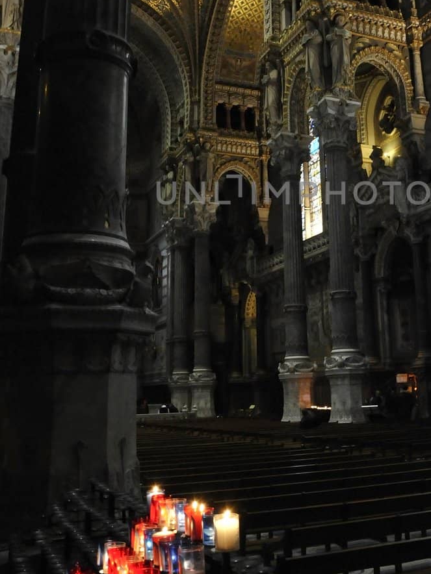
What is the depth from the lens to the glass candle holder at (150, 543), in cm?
237.7
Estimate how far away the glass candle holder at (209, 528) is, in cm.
262.5
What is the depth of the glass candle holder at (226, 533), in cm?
244.7
